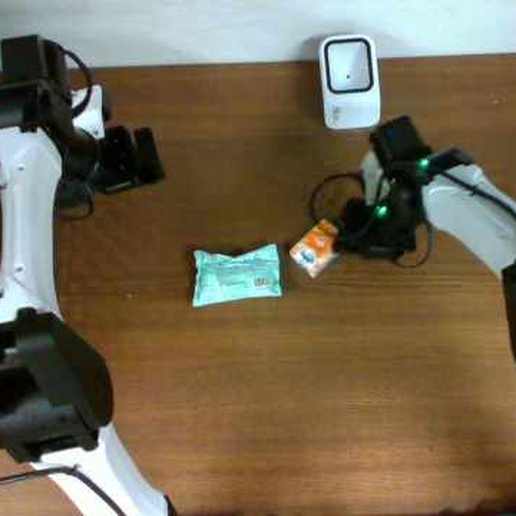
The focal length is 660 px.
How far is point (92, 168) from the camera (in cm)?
69.8
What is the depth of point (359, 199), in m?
0.86
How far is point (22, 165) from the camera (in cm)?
53.1
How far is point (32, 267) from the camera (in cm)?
49.4
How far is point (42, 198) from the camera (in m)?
0.54
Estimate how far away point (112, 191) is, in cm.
74.7
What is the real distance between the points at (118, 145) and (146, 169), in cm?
4.1
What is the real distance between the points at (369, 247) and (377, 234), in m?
0.02
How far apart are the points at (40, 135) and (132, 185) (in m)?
0.20
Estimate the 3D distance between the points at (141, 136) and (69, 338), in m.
0.35
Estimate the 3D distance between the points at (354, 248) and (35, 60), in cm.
42.9
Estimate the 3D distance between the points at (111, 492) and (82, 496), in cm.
2.4
